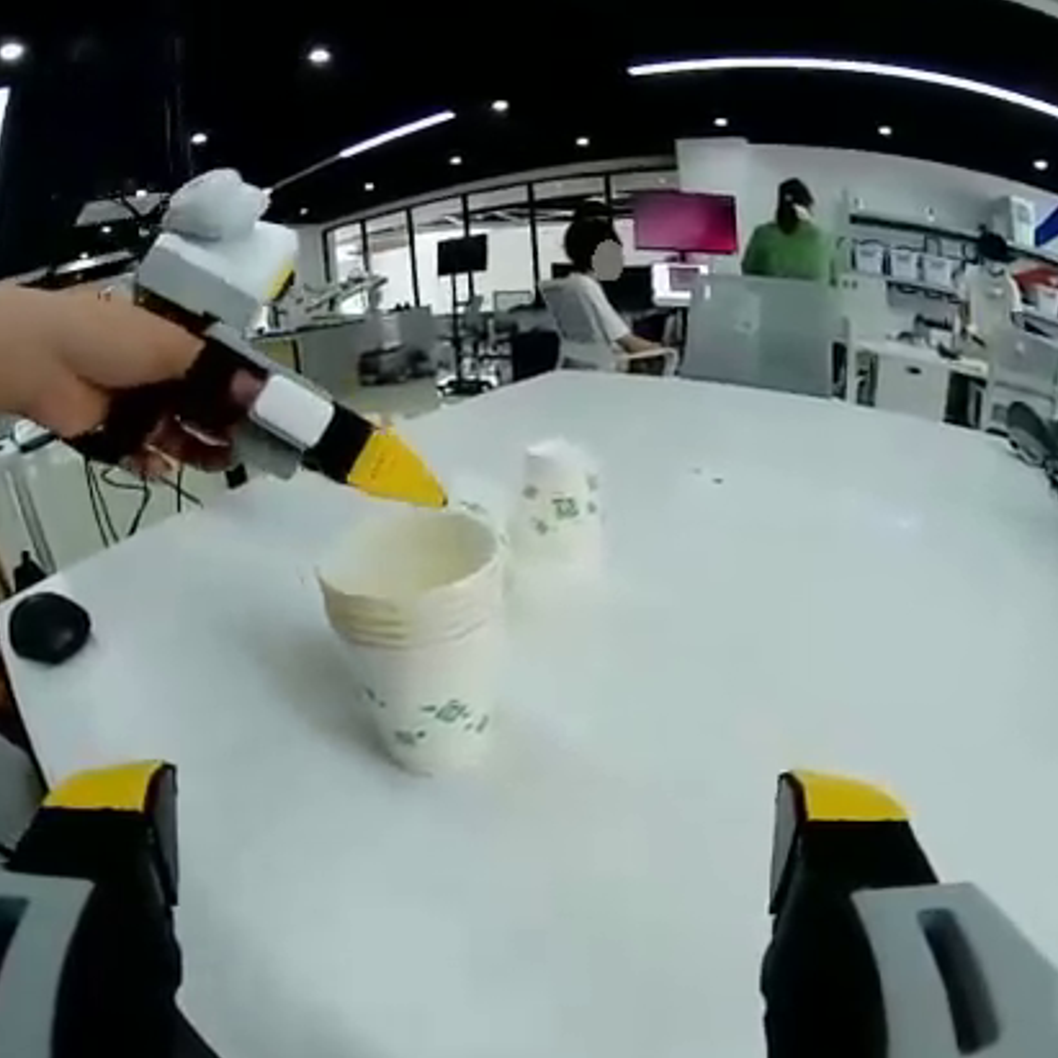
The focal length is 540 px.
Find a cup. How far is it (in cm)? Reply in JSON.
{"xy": [436, 644], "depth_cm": 19.2}
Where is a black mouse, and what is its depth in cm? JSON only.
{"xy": [47, 624], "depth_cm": 32.6}
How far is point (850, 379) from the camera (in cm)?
201.7
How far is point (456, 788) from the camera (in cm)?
22.3
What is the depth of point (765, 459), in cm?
59.1
